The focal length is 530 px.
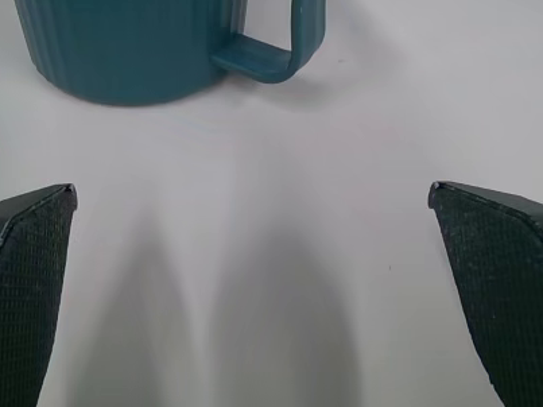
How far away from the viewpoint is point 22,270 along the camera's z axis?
71 millimetres

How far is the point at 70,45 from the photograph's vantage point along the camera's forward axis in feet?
0.488

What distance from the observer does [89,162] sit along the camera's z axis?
143 mm

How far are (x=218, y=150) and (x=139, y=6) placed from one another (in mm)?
45

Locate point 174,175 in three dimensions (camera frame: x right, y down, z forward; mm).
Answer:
(-27, -8, 144)

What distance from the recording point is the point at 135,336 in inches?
4.45

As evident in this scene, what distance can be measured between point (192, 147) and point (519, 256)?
0.095 metres

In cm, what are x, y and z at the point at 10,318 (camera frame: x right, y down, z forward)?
(-3.4, 1.5, 6.6)

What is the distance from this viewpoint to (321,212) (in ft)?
0.463

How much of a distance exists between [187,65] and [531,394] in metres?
0.124

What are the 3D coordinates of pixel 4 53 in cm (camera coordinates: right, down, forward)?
(-9.1, -5.2, 17.1)

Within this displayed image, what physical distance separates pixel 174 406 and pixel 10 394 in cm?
4.5

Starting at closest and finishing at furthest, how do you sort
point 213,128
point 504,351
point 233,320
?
1. point 504,351
2. point 233,320
3. point 213,128

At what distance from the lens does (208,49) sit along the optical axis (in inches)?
6.37

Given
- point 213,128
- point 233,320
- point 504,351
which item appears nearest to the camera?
point 504,351

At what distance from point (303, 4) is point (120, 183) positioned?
0.234 ft

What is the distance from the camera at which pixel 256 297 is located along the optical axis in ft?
0.406

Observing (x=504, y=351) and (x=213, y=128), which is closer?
(x=504, y=351)

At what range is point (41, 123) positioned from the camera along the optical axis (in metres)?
0.150

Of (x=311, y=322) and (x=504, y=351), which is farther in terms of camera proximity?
(x=311, y=322)

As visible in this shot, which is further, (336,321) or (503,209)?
(336,321)

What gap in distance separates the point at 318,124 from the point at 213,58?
39 mm

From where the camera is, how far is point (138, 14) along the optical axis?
0.140m
